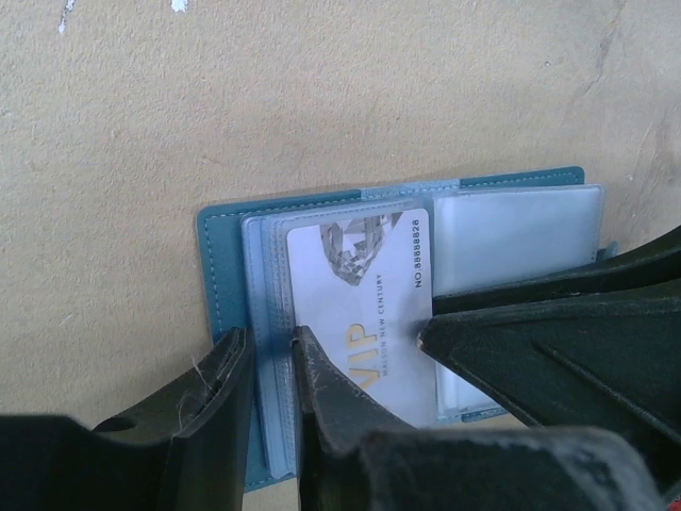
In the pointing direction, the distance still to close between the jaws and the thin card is 2.4 cm.
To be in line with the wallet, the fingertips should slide 1.6 cm to the left.
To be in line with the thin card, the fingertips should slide 2.9 cm to the right.
